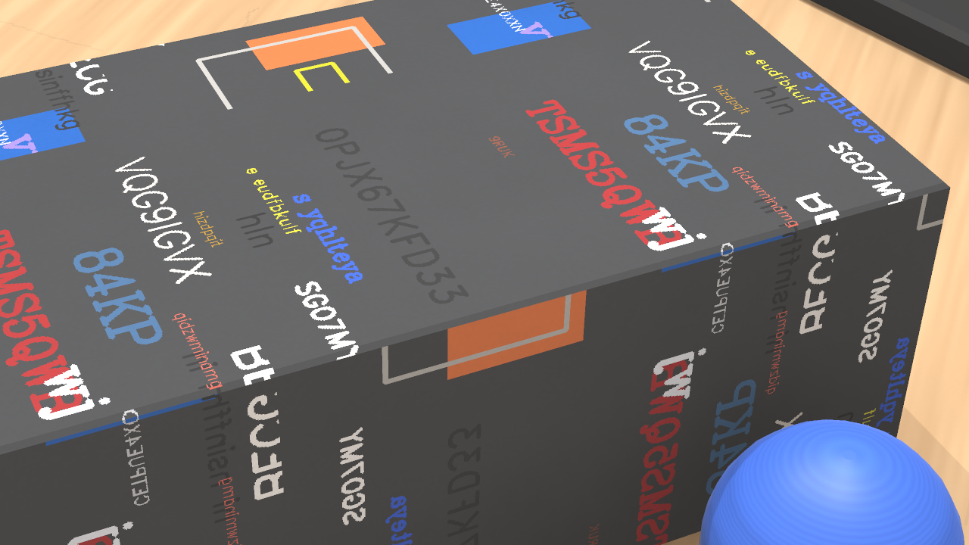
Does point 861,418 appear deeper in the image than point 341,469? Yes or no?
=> Yes
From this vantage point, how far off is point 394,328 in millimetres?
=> 267 millimeters
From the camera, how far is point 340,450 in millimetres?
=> 273 millimeters
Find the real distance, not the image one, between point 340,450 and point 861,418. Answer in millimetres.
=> 106 millimeters
